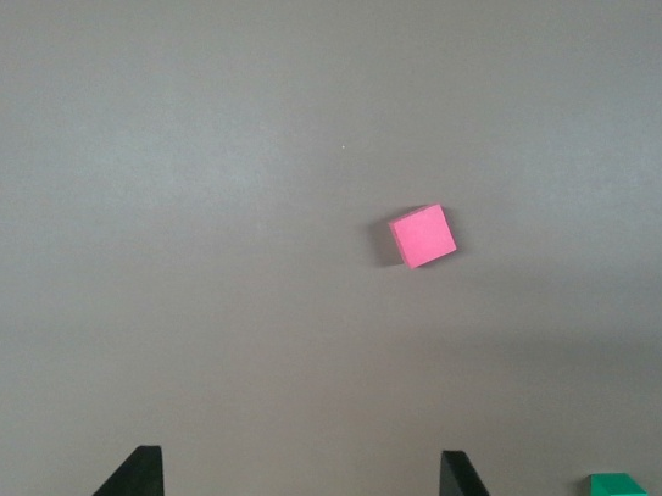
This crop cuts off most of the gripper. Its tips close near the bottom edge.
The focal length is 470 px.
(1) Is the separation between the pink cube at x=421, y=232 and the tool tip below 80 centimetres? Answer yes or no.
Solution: yes
